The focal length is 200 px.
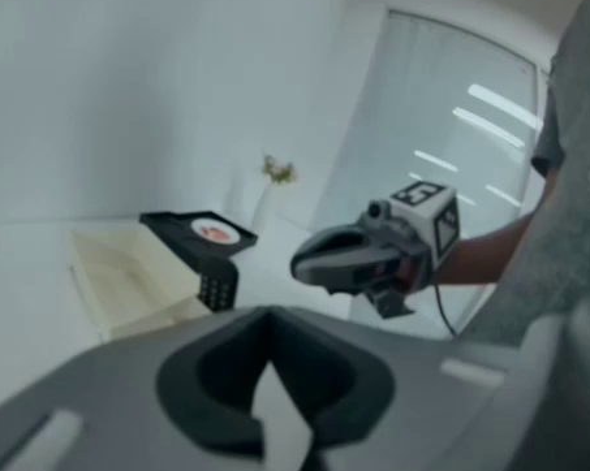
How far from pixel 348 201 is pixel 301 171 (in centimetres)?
31.8

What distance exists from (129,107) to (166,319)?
46.6 centimetres

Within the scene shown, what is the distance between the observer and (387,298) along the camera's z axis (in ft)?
0.729

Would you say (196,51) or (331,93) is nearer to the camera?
(196,51)

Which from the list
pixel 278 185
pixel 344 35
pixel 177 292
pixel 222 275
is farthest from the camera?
pixel 344 35

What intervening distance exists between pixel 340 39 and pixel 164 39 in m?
1.158

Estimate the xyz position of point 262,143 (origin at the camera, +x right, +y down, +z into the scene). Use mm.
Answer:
(-141, -415, 814)

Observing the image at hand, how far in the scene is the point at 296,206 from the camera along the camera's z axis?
3.776ft

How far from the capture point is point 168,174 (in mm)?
486

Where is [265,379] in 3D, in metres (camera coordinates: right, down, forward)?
(-0.036, 0.205, 0.249)

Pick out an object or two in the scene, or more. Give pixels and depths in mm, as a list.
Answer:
- remote [219,289]: 186 mm

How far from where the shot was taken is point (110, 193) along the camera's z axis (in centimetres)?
35.1

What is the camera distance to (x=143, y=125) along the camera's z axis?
34.7 centimetres

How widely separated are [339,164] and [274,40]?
0.696 metres

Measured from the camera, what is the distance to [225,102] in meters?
0.528

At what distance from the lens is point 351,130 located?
3.284ft

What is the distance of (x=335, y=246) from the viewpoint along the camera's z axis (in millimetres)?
244

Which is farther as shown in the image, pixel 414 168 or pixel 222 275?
pixel 414 168
